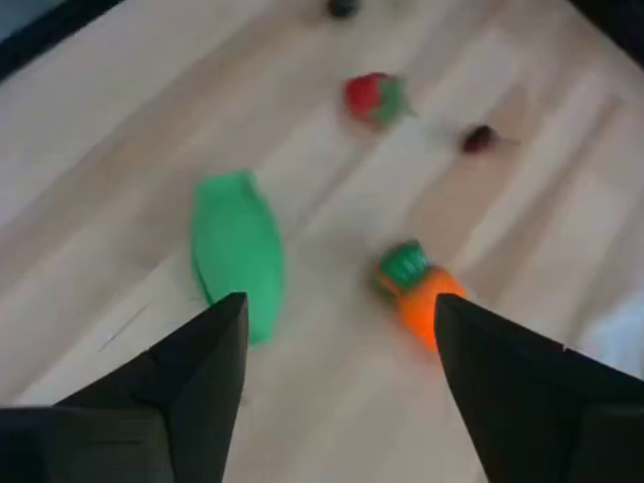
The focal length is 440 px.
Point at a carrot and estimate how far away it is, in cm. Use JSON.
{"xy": [419, 287], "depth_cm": 24.0}
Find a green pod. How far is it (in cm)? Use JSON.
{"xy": [238, 252], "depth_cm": 22.2}
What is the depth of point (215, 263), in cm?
22.1
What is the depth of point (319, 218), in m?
0.272
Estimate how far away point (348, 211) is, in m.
0.278
